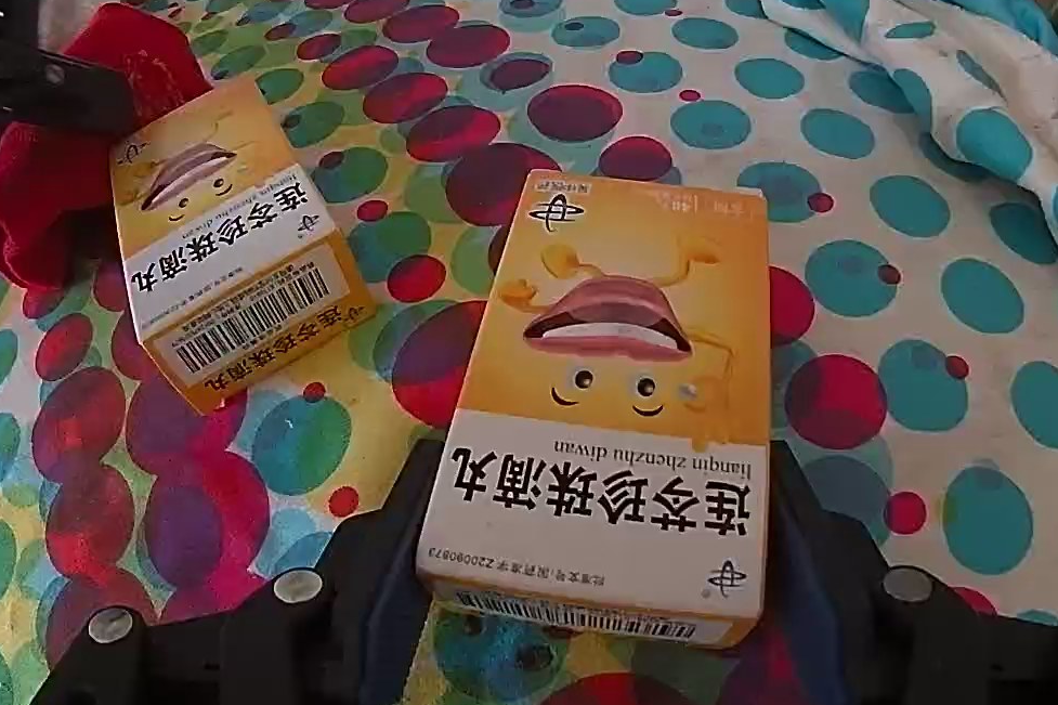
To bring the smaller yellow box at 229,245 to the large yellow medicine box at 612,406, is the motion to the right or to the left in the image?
right
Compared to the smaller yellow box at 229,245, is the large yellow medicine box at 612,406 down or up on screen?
down
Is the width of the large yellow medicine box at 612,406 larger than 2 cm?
yes
